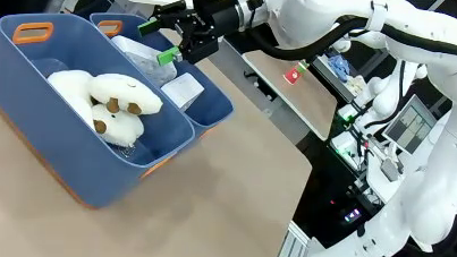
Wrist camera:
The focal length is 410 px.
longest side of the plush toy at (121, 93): 9.9 centimetres
